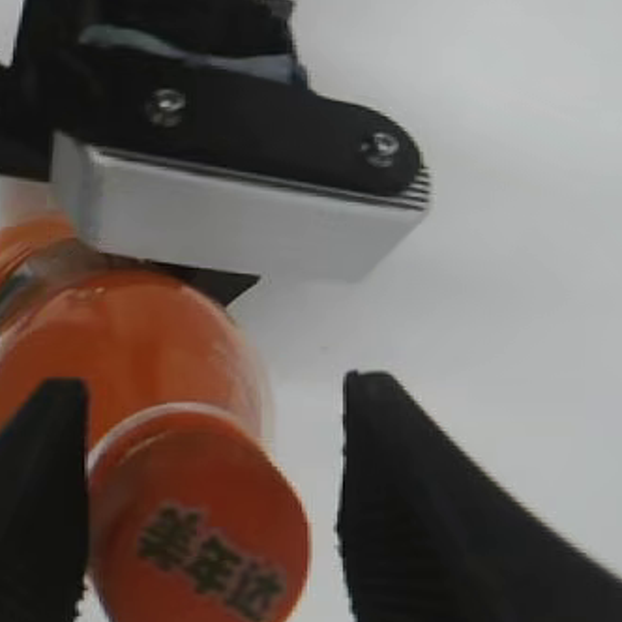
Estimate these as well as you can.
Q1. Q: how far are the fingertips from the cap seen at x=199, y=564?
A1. 1.6 cm.

